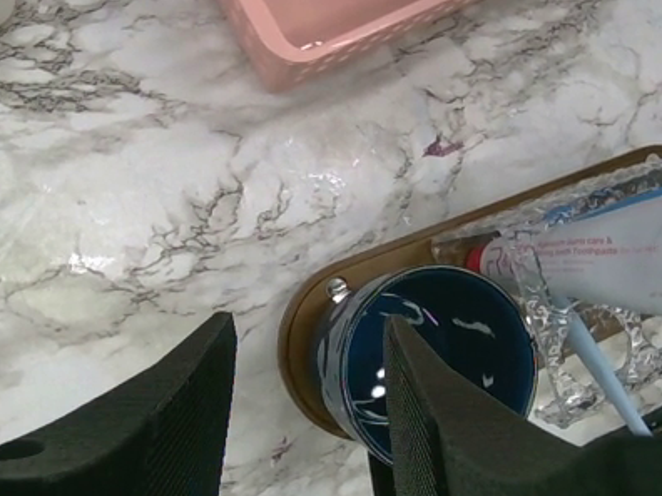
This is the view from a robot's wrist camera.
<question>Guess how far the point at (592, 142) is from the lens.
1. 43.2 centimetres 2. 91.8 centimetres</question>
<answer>1</answer>
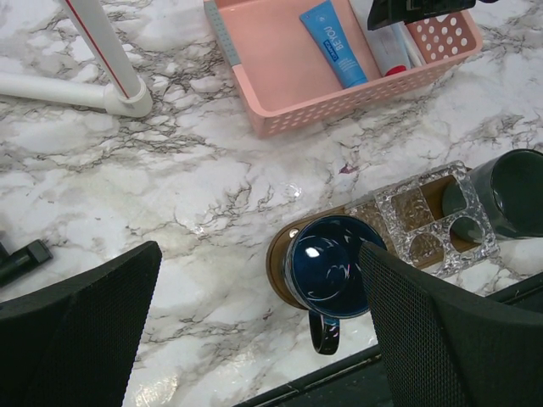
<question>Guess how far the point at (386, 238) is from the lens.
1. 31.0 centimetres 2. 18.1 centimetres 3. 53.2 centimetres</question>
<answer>1</answer>
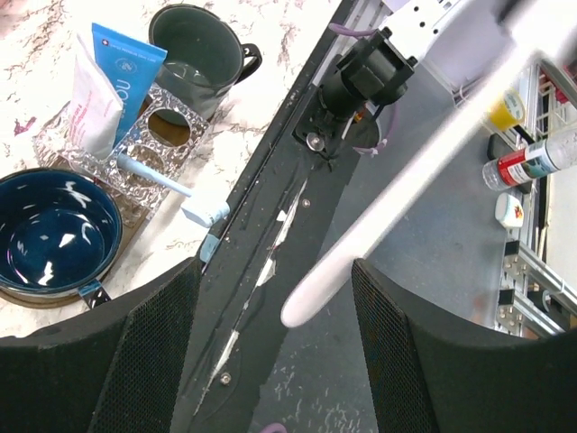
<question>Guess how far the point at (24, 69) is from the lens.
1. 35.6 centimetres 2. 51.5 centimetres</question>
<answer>1</answer>
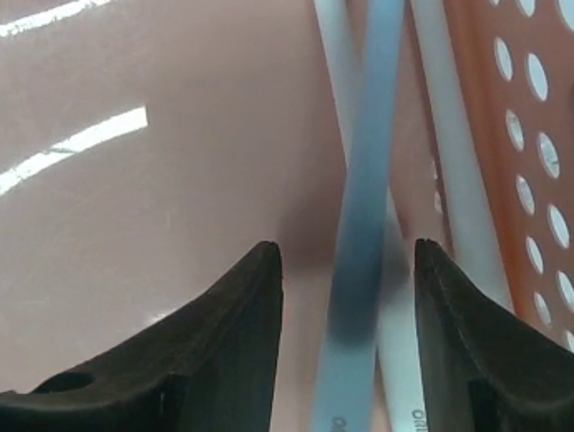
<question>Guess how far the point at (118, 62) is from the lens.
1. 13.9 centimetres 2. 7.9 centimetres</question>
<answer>1</answer>
